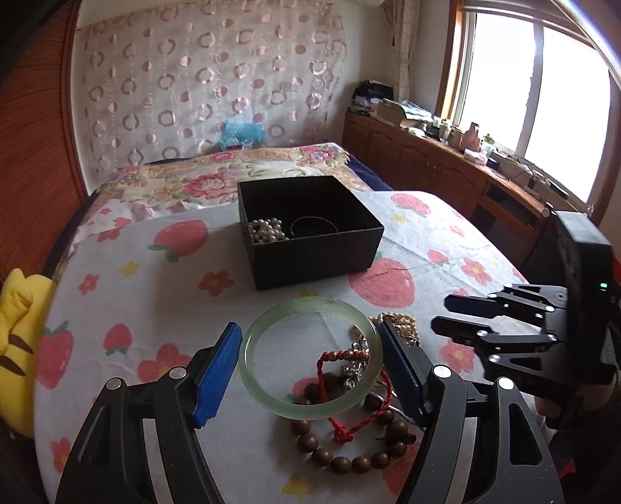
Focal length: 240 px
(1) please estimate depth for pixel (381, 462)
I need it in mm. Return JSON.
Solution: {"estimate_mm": 112}
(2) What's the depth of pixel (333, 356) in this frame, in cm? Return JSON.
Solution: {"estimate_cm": 15.7}
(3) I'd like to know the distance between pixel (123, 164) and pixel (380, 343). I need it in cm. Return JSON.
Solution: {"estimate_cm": 229.2}
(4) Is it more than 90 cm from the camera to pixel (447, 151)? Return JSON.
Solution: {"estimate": true}
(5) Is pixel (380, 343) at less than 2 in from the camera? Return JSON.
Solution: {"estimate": false}
